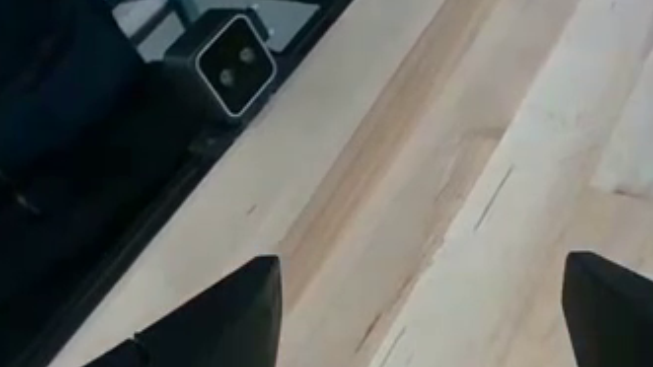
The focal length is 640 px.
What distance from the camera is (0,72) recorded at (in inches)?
25.82

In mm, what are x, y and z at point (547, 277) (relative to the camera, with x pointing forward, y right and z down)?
(238, 84, 36)

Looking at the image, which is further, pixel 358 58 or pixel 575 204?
pixel 358 58

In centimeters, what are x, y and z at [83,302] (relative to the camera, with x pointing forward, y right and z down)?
(31.8, -11.6, 5.7)

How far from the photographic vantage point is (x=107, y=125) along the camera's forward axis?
737mm

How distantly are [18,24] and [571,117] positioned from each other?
567mm

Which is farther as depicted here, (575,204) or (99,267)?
(99,267)

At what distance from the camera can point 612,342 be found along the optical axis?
0.283 ft

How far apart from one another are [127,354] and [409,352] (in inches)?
7.16

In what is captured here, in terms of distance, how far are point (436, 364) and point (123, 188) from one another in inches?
20.18

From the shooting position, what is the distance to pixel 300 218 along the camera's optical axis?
303 millimetres

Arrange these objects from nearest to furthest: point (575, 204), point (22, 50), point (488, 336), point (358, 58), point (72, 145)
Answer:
point (488, 336)
point (575, 204)
point (358, 58)
point (22, 50)
point (72, 145)

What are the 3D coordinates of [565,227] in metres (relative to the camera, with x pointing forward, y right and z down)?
(0.249, 0.095, 0.018)

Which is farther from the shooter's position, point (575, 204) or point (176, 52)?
point (176, 52)

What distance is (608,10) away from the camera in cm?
32.0

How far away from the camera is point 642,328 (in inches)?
3.08

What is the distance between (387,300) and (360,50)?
0.17m

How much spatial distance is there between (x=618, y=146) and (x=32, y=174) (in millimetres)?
624

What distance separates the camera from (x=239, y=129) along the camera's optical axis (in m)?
0.36

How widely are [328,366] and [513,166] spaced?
0.12 metres

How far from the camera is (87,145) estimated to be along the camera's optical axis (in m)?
0.73

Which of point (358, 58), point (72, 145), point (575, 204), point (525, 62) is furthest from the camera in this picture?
point (72, 145)

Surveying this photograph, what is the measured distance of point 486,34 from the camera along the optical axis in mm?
341
